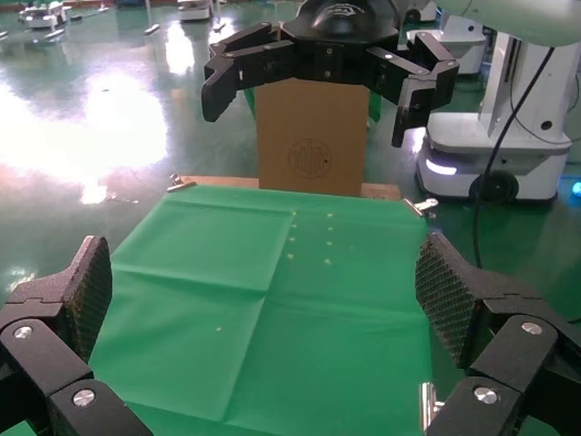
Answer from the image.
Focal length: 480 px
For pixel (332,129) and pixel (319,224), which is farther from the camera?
Pixel (332,129).
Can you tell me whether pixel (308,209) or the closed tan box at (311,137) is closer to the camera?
Pixel (308,209).
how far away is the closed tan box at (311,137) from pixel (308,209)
0.75 m.
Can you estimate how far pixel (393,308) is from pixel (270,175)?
1.12 m.
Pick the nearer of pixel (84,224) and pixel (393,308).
Pixel (393,308).
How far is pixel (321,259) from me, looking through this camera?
0.93 m.
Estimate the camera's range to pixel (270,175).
1.87 m.
